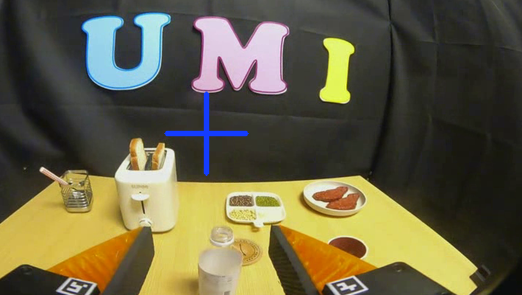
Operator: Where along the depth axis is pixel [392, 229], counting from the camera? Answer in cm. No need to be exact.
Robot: About 56cm.
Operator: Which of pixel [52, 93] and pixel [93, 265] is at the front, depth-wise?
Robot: Pixel [93, 265].
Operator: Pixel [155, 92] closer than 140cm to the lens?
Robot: Yes.
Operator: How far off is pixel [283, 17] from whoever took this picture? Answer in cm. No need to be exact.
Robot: About 77cm.
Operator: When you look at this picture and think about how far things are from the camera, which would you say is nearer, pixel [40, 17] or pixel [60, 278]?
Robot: Pixel [60, 278].
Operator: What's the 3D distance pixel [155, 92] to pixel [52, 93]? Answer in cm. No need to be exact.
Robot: About 38cm.
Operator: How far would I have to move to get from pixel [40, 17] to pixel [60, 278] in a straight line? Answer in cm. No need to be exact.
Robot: About 97cm.
